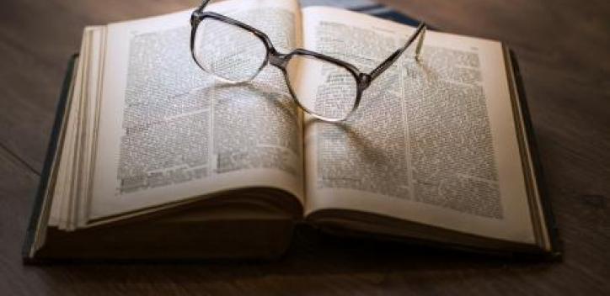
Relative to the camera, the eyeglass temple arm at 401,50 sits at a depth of 76.4 centimetres.
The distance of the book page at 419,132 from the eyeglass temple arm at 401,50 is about 6.6 centimetres.
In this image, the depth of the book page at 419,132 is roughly 74.4 centimetres.
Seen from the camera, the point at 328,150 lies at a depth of 71.9 centimetres.
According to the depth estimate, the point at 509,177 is 73.3 centimetres from the camera.
